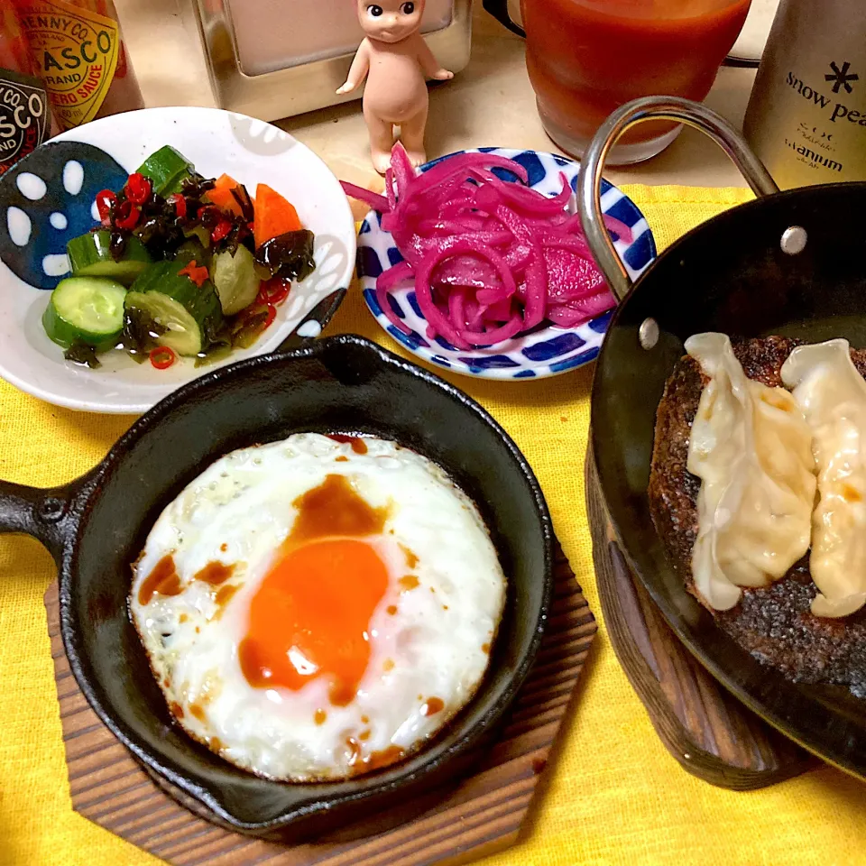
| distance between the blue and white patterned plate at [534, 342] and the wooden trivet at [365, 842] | 201 mm. |
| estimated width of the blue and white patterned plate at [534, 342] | 112 mm. |
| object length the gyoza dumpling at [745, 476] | 84 mm. |
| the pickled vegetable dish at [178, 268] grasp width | 108 mm. |
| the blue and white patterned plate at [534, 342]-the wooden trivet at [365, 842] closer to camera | The wooden trivet. |
